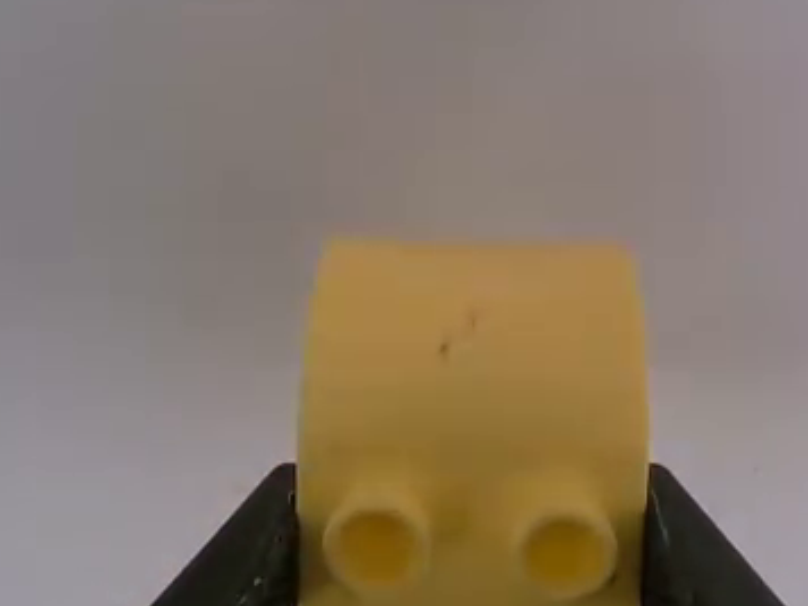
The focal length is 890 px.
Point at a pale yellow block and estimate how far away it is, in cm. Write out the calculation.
Location: (473, 402)
Edges: (298, 486), (645, 486)
Span in pixels = 645 − 298 = 347 px
Physical span ≈ 3.2 cm
Depth = focal length × physical span ÷ span in pixels = 890 × 3.2 ÷ 347 = 8.2 cm
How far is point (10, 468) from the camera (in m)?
0.14
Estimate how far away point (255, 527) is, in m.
0.08
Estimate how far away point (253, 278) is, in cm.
12.9
